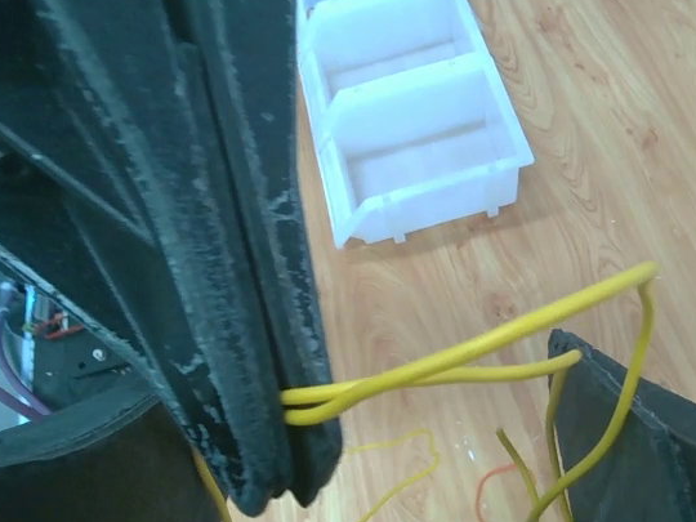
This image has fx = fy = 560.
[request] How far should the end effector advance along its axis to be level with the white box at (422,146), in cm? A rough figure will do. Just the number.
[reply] 38
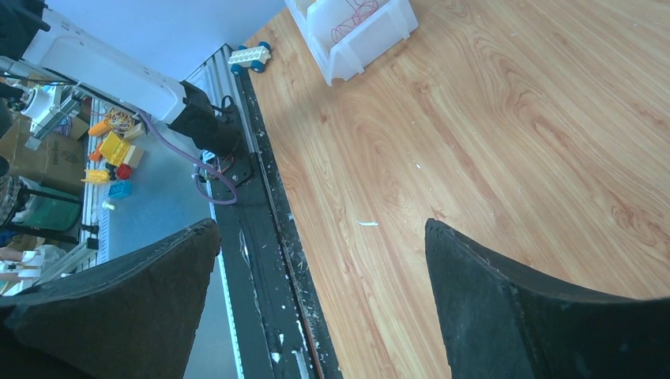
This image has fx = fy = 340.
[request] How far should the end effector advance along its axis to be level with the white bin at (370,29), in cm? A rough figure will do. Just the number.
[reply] 42
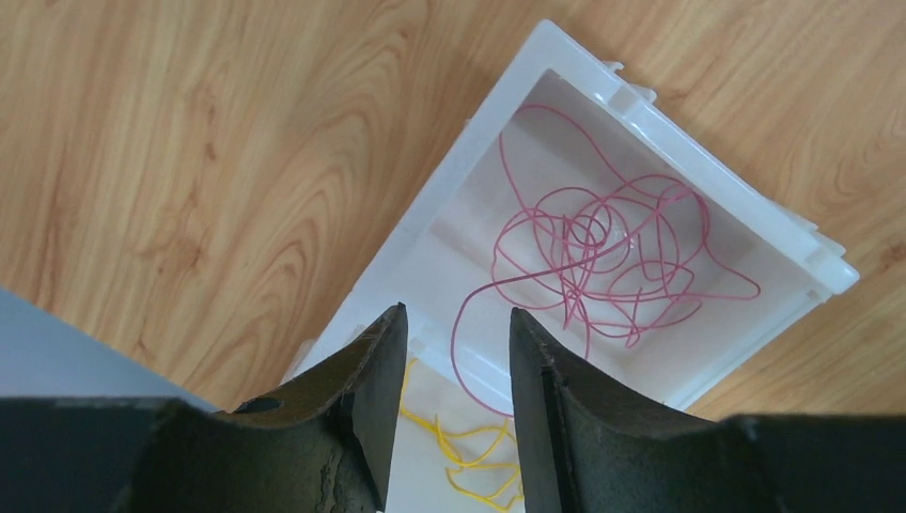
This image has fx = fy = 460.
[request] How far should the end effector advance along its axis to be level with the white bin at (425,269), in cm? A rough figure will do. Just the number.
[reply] 8
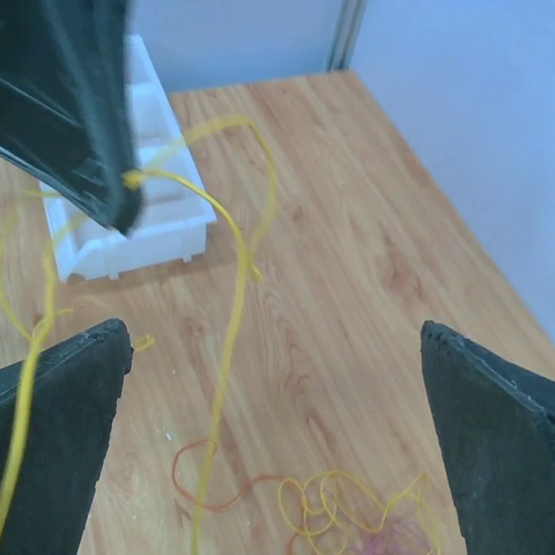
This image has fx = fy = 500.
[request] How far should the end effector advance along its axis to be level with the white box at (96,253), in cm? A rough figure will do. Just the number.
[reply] 28
